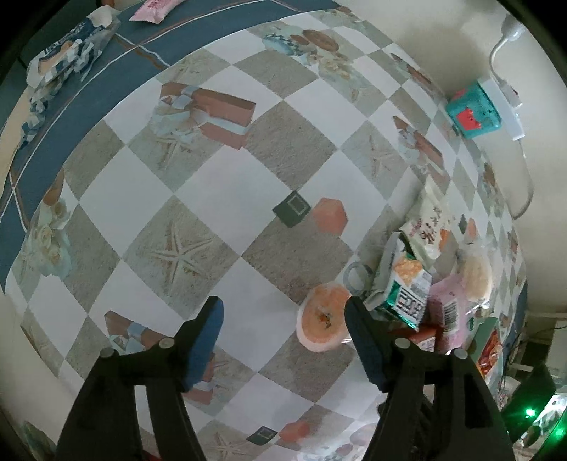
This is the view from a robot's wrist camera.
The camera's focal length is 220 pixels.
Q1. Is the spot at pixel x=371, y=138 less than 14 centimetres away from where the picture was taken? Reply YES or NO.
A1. NO

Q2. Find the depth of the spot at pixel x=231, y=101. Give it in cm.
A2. 17.4 centimetres

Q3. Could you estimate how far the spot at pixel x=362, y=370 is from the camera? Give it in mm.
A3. 190 millimetres

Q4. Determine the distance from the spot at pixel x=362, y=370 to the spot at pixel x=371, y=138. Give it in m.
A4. 0.251 metres

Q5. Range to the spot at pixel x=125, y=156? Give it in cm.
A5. 14.8 centimetres

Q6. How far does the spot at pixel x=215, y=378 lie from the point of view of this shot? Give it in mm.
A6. 157 millimetres

